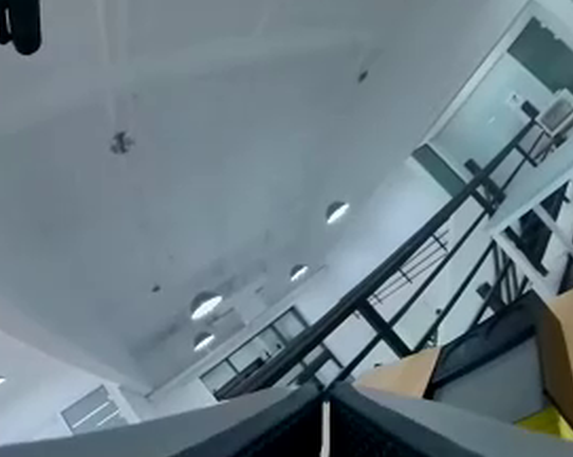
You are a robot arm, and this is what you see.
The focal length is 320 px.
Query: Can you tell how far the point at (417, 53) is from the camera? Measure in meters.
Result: 4.611 m
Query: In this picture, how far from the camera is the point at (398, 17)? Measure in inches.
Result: 170.4 in
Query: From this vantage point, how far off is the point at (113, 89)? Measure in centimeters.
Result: 257.6 cm
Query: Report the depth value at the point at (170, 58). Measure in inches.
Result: 106.8 in
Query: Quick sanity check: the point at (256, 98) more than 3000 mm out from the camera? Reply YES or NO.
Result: YES
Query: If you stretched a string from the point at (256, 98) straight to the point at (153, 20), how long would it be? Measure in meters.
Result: 1.775 m
